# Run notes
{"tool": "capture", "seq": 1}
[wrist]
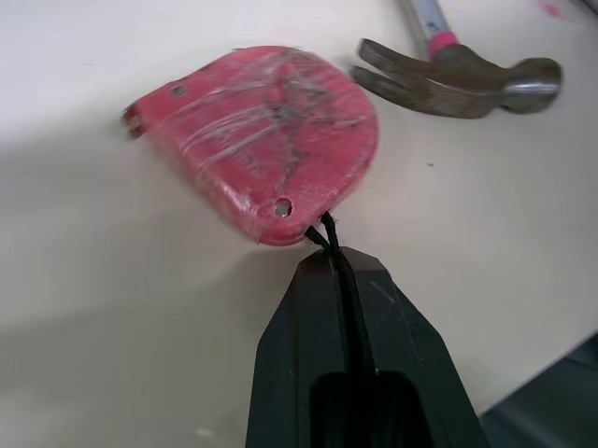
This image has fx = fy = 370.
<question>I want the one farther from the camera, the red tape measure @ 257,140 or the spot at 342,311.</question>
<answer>red tape measure @ 257,140</answer>
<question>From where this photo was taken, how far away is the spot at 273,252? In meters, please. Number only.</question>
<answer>0.097</answer>
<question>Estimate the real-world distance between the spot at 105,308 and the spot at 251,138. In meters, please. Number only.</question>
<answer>0.055</answer>
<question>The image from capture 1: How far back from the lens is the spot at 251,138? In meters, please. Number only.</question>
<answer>0.097</answer>
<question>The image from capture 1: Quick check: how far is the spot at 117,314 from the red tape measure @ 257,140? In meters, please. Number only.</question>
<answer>0.054</answer>
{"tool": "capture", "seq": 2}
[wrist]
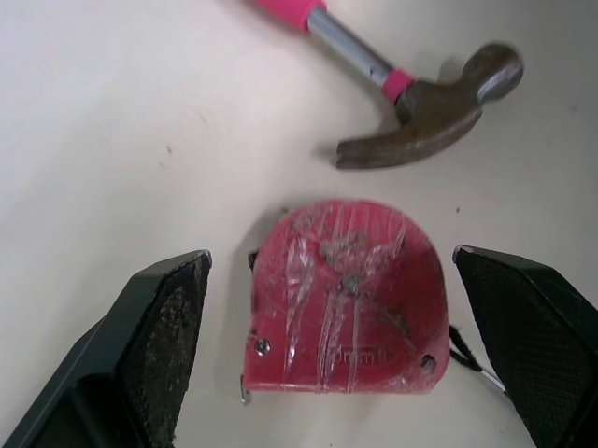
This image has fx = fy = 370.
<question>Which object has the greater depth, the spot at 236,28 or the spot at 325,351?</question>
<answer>spot at 236,28</answer>
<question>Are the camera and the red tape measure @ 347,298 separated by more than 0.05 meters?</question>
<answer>Yes.</answer>
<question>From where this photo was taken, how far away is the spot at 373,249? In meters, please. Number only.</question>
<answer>0.100</answer>
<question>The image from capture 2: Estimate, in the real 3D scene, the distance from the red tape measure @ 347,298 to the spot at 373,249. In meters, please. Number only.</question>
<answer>0.015</answer>
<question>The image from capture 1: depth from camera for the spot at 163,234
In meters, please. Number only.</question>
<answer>0.096</answer>
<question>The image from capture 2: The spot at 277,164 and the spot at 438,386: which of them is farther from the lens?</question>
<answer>spot at 277,164</answer>
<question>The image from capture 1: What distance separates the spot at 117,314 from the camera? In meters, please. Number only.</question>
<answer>0.085</answer>
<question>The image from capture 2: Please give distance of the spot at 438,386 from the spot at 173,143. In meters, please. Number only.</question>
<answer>0.119</answer>
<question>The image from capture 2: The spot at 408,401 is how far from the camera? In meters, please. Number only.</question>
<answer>0.103</answer>
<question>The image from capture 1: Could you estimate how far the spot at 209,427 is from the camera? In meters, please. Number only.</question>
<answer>0.077</answer>
